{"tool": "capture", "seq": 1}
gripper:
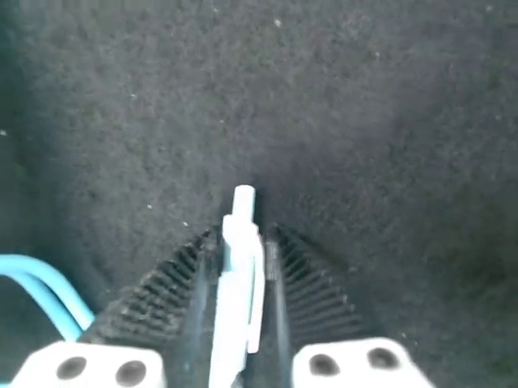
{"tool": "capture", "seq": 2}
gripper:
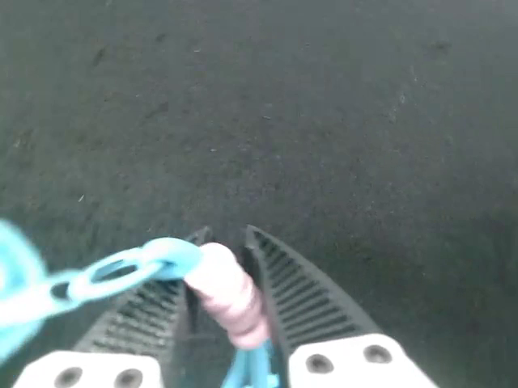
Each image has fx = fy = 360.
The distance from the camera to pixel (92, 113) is 11 in.
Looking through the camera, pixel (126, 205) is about 9 in away.
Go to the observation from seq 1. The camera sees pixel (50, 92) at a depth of 5 in.
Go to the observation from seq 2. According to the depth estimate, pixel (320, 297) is 4 in from the camera.
